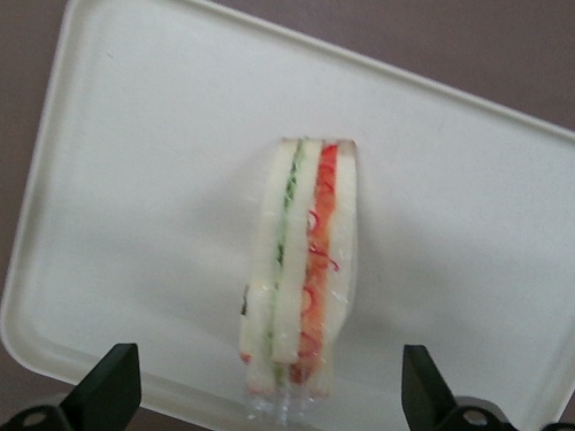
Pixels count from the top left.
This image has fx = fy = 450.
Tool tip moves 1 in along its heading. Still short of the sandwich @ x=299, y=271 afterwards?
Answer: yes
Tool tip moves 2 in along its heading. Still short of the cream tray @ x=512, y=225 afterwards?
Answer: yes
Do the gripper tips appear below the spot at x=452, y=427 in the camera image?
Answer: no
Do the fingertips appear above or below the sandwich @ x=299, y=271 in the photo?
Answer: below
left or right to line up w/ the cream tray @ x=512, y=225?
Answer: right
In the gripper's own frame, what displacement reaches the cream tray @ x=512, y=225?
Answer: right 5.6 in, up 0.8 in, forward 4.9 in
